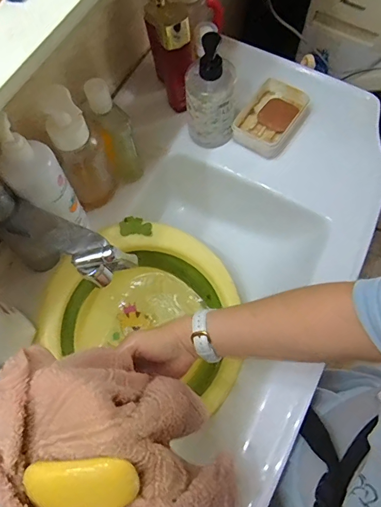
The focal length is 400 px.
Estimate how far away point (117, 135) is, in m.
0.532
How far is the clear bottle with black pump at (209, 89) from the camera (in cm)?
57.1
